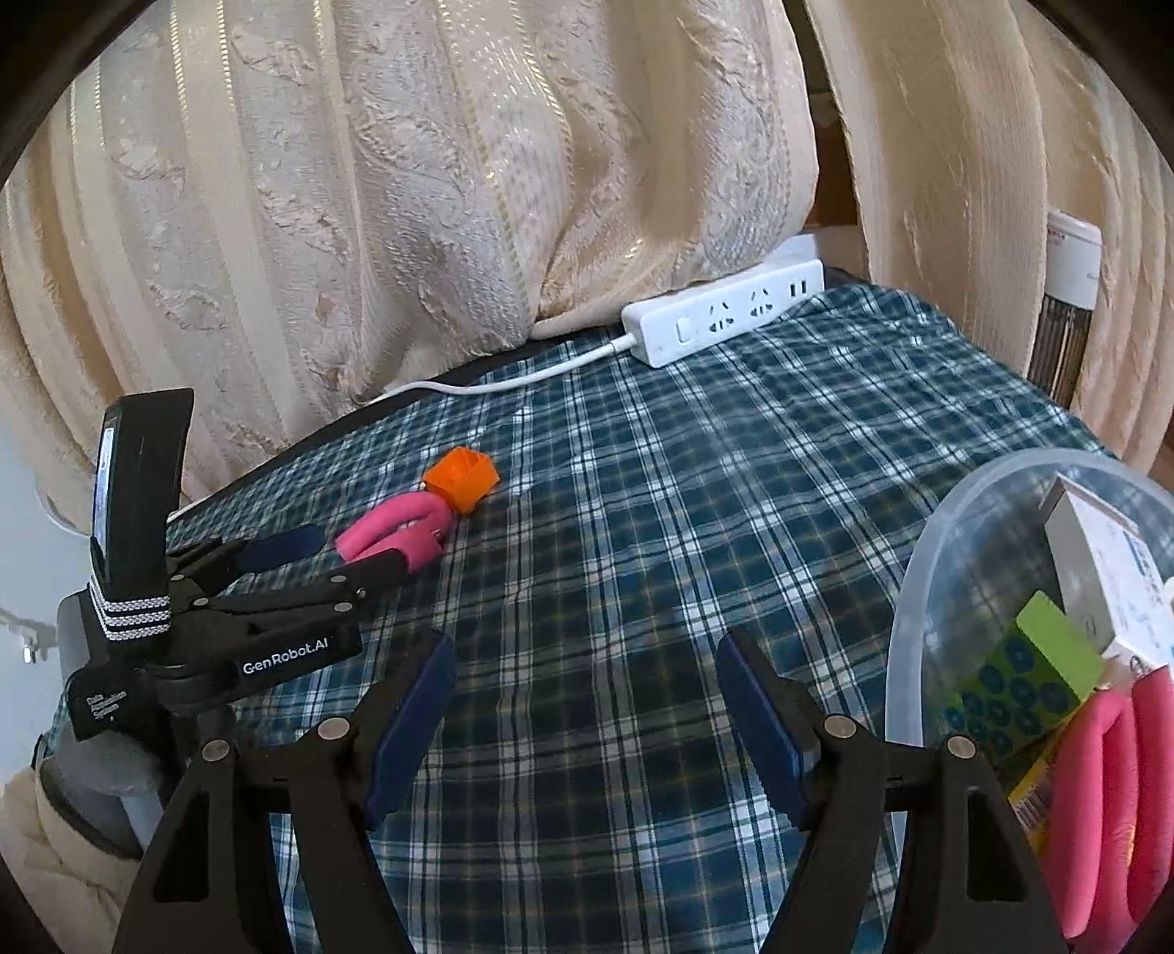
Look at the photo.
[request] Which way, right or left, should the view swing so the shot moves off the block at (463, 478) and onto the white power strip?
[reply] right
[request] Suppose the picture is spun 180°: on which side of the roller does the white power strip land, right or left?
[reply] left
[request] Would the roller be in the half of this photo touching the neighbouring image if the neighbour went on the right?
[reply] no
